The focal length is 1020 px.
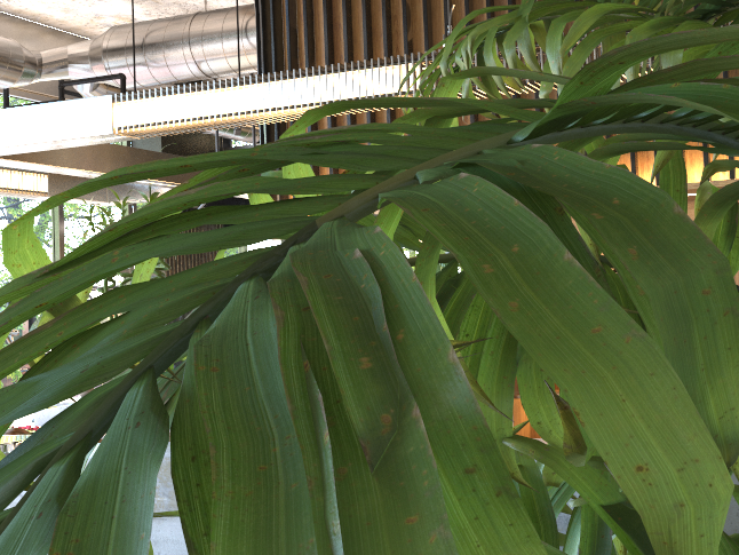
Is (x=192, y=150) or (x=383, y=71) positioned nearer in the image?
(x=383, y=71)

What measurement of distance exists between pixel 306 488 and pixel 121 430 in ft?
0.36

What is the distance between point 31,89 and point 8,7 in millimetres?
779

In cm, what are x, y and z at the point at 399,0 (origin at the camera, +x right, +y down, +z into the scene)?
(14, -127, 465)

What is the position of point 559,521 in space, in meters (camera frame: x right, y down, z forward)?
(0.51, 0.65, 2.69)

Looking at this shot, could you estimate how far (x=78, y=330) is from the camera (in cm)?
48

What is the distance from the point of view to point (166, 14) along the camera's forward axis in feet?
32.2

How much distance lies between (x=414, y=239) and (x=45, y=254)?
0.62 m

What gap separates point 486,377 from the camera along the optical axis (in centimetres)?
101

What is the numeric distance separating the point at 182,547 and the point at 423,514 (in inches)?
122

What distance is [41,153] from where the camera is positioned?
4.67m

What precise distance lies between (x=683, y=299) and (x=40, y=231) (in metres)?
10.3

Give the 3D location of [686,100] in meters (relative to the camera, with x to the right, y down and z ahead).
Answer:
(0.15, -0.09, 0.47)

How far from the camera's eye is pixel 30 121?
4.12 metres

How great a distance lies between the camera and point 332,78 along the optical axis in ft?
11.6

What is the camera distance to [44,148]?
4.22 m

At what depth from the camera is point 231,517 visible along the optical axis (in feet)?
0.97

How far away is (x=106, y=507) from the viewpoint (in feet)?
1.14

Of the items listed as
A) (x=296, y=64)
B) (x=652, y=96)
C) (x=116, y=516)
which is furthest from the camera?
(x=296, y=64)

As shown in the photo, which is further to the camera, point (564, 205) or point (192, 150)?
point (192, 150)

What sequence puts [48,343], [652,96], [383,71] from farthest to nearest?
1. [383,71]
2. [48,343]
3. [652,96]

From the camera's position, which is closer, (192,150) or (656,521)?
(656,521)

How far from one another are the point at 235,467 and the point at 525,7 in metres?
1.60
